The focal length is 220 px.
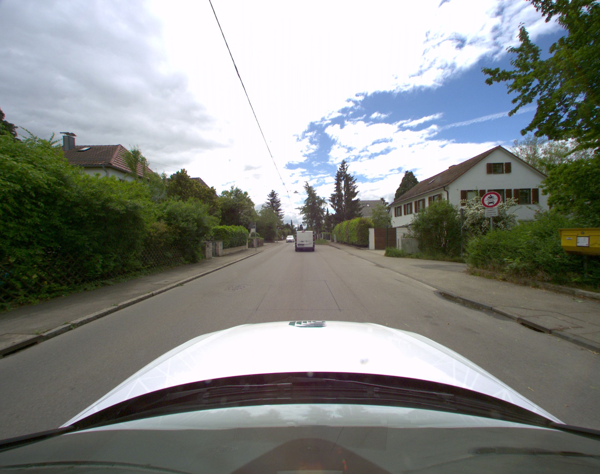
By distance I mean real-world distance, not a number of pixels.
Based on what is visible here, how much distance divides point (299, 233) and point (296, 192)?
272 inches

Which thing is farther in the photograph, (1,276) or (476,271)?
(476,271)

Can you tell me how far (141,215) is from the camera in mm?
7341

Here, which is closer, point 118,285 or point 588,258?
point 588,258

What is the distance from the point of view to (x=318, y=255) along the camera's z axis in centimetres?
1660

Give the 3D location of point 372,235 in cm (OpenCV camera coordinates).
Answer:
(665, -2, 2180)

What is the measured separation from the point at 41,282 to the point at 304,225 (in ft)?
194

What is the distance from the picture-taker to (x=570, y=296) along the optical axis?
4.71 meters

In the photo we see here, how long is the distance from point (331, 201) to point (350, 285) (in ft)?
127

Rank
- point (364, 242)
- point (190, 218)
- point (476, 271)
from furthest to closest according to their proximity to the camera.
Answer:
point (364, 242)
point (190, 218)
point (476, 271)

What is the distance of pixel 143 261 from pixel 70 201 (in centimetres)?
386

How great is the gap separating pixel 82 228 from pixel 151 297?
2.85m

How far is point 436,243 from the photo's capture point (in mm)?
14206

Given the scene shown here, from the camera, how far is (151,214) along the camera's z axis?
9.27m

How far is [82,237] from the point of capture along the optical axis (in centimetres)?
621

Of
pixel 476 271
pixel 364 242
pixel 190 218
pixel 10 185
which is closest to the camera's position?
pixel 10 185

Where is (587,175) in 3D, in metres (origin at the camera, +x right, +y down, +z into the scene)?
(6.92, -1.46, 5.48)

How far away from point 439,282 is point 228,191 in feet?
110

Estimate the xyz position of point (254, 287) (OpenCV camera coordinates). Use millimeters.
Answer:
(-1467, 1503, 6631)

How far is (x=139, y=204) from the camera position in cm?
700

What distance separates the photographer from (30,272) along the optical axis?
5.25 meters

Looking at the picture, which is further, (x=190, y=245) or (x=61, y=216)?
(x=190, y=245)

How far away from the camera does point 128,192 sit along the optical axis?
783cm
